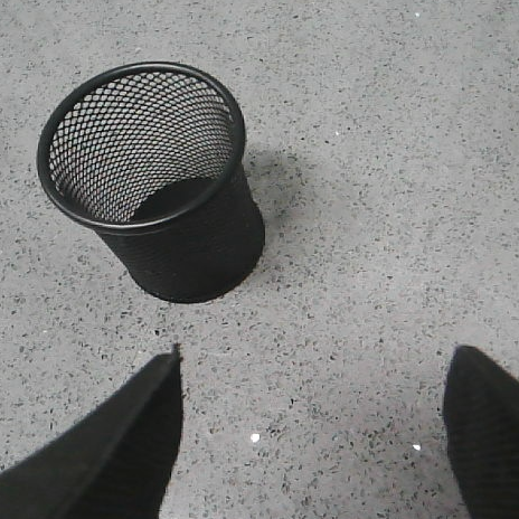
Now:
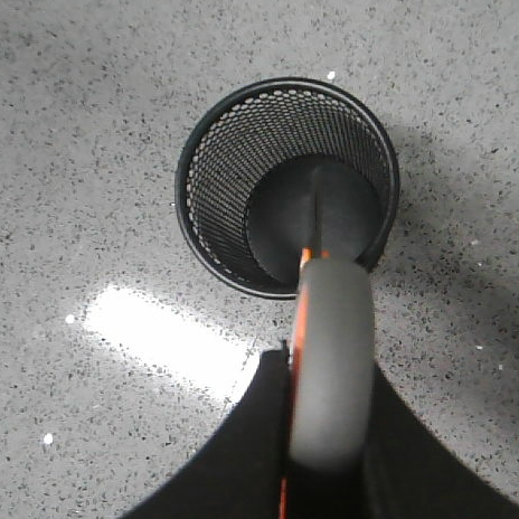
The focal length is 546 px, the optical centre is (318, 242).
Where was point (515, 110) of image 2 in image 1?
[364, 130]
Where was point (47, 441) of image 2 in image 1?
out of view
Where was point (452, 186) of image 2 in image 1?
[319, 192]
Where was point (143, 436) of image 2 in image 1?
hidden
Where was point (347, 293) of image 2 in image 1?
moved
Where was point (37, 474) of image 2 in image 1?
out of view
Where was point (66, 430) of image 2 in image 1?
out of view
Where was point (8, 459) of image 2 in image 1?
out of view
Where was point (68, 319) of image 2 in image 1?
out of view
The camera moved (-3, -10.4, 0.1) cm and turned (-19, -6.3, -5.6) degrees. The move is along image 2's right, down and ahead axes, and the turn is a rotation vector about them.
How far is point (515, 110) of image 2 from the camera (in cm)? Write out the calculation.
In image 1: (364, 130)
Lens distortion: small
Without the rotation = (364, 130) rotated by (19, 6.3, 5.6) degrees = (459, -75)
Parallax in y = -75 − 110 = -185 px
Pixels from centre = -75 − 242 = -317 px
Depth = (focal length × move down − pixels from centre × move ahead) ÷ parallax = (546 × (-10.4) − (-317) × 0.1) ÷ (-185) = (-5678.4 − (-31.7)) ÷ (-185) = -5646.7 ÷ (-185) = 30.5 cm
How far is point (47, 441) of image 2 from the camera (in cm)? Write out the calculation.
In image 1: out of view, so can't triangulate
Estimated depth ≈ 31.2 cm
